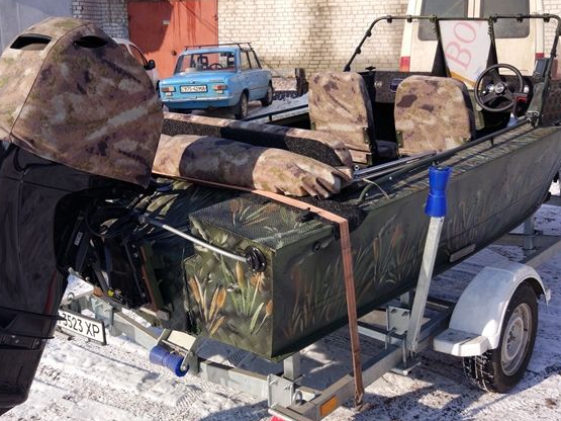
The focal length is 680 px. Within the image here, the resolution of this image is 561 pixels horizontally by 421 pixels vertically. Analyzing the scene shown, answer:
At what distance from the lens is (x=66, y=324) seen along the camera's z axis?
377 centimetres

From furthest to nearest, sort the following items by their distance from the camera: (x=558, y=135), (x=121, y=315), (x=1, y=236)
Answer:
(x=558, y=135) → (x=121, y=315) → (x=1, y=236)

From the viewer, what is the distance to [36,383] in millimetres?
4129

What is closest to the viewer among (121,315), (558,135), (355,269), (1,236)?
(1,236)

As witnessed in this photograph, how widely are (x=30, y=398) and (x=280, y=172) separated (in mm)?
2102

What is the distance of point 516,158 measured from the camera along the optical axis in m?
4.55

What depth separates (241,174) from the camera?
3304mm

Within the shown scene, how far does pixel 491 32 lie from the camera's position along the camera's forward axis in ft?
20.3

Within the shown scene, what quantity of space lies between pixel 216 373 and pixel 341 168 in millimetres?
1202

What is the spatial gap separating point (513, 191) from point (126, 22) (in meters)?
19.2

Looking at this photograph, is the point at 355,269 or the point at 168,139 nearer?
the point at 355,269

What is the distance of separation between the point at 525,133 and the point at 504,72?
354 centimetres

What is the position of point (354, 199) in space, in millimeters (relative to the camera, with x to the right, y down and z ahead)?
(349, -50, 3289)

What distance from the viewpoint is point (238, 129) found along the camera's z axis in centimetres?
393

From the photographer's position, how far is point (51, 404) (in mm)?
3896

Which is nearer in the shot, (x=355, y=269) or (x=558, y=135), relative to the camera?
(x=355, y=269)

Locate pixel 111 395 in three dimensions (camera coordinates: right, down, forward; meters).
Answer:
(-1.01, 1.11, 4.01)

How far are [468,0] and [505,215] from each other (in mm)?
5137

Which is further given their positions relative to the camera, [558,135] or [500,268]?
[558,135]

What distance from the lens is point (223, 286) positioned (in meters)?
2.92

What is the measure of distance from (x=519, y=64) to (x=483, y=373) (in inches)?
242

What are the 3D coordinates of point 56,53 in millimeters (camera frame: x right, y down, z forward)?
(-910, -638, 2741)

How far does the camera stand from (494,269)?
13.6 ft
